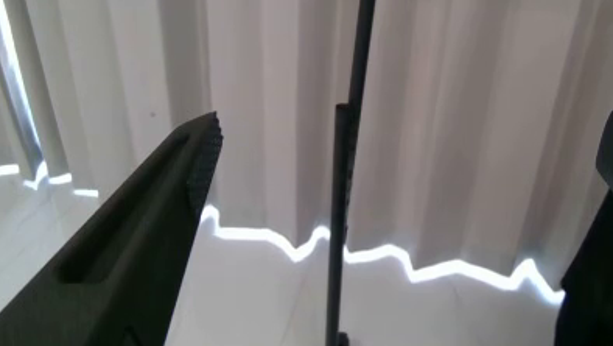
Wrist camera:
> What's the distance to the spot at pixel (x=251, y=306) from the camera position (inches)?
53.9 in
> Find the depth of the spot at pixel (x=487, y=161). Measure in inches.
48.6 in
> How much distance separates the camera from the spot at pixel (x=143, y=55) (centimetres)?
128.5 cm
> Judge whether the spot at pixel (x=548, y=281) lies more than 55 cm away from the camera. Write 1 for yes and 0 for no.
1
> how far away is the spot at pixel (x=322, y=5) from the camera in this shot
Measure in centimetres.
112.5 cm
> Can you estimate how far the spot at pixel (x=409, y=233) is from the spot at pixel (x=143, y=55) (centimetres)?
82.7 cm
